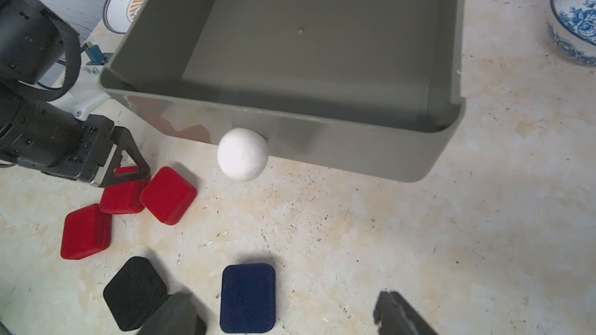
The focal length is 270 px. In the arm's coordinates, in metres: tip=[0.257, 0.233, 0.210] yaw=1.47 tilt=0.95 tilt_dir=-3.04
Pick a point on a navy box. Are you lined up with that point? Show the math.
Navy box: at (247, 297)
Going straight down, the gripper lands at: (339, 290)
Gap right in the image: about -0.088 m
Gap up in the image: about -0.007 m
Image right, in the arm's axes = (cos(yaw), sin(yaw)) = (cos(1.47), sin(1.47)) = (0.101, 0.995)
Image up, in the arm's axes = (-sin(yaw), cos(yaw)) = (-0.995, 0.101)
Move = gap right * image right + gap up * image up = -0.088 * (0.101, 0.995) + (-0.007) * (-0.995, 0.101) = (-0.002, -0.088) m
Target = tip + move = (0.257, 0.233) + (-0.002, -0.088) = (0.255, 0.145) m
Length of the move = sqrt((-0.002)^2 + (-0.088)^2) = 0.088 m
Lined up (within 0.02 m)? 0.088 >= 0.02, so no
